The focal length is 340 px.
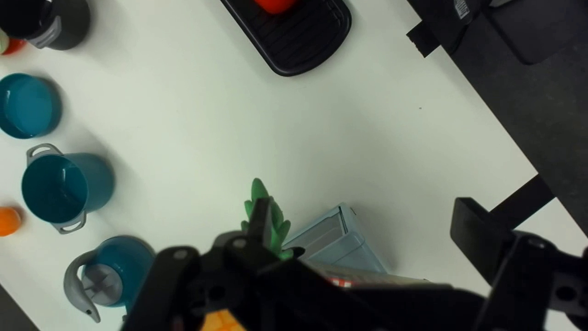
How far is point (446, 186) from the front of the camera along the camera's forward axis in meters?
0.578

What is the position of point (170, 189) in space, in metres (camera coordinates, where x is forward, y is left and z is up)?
(0.610, 0.226, -0.042)

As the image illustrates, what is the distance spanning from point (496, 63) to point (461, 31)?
0.924 metres

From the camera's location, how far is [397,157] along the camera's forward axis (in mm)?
577

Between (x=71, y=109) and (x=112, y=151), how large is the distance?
104 millimetres

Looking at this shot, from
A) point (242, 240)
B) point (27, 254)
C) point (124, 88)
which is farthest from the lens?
point (27, 254)

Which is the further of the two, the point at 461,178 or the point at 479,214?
the point at 461,178

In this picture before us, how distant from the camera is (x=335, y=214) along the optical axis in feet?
1.707

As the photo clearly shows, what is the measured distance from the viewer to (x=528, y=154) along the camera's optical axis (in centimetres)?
131.1

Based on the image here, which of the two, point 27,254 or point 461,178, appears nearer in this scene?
point 461,178

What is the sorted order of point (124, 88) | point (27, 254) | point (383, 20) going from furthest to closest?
point (27, 254), point (124, 88), point (383, 20)

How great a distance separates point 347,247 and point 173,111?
15.20 inches

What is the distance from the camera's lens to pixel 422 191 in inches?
22.86

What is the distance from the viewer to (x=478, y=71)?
4.247ft

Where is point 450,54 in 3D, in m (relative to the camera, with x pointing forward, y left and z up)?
(0.556, -0.255, 0.184)

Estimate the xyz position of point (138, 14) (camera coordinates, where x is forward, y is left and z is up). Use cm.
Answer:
(57.2, 26.6, 25.7)

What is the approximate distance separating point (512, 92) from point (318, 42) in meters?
1.090

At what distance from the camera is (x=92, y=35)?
1.907 ft

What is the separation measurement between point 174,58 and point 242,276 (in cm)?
55.5

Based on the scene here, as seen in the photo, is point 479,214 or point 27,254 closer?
point 479,214

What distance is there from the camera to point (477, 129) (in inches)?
22.25

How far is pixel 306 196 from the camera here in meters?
0.594

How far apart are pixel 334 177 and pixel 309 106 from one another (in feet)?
0.427
